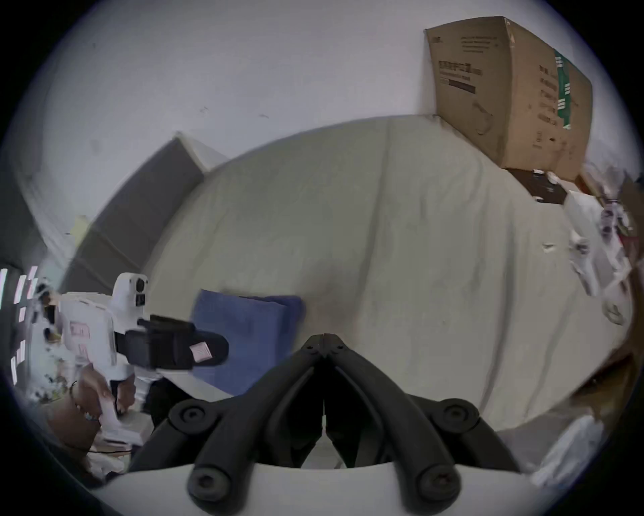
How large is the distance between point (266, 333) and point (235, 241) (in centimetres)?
28.1

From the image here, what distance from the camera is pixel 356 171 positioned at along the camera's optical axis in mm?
490

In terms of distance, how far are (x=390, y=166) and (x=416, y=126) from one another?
0.407 metres

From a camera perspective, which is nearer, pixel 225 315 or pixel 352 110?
pixel 225 315

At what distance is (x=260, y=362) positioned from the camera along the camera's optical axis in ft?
0.828

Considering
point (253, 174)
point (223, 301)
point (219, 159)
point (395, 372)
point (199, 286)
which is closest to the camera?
point (395, 372)

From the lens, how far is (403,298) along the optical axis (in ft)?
0.873

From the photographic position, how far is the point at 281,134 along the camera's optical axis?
94.4cm

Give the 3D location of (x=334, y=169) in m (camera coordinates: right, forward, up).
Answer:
(0.039, 0.527, 0.265)

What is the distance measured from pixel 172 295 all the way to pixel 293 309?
399 mm

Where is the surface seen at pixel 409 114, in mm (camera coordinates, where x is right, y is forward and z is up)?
(455, 738, 746)

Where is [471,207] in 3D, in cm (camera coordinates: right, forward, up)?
(32.5, 32.2, 11.0)

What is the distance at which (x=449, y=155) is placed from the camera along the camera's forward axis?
0.450m

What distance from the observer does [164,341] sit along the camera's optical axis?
0.436 feet

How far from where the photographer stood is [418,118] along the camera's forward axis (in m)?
0.681

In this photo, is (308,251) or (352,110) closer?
(308,251)

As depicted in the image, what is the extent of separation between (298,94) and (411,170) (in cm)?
77.6

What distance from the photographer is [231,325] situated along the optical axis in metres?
0.299

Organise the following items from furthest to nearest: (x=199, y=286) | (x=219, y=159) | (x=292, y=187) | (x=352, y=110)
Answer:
1. (x=219, y=159)
2. (x=352, y=110)
3. (x=292, y=187)
4. (x=199, y=286)

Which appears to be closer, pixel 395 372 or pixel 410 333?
pixel 395 372

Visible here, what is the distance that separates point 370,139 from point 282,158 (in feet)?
1.151

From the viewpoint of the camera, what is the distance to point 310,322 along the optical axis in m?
0.286

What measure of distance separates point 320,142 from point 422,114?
1.969 ft
